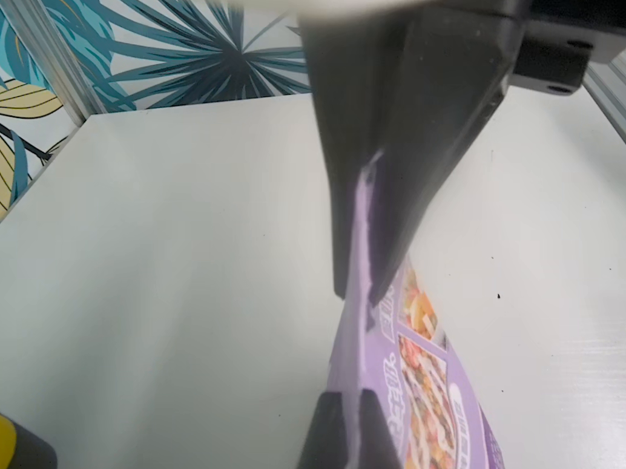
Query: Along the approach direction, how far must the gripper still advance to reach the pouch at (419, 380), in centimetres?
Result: 3.2cm
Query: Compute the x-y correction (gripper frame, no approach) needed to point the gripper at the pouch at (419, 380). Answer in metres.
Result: right by 0.025m, then down by 0.033m
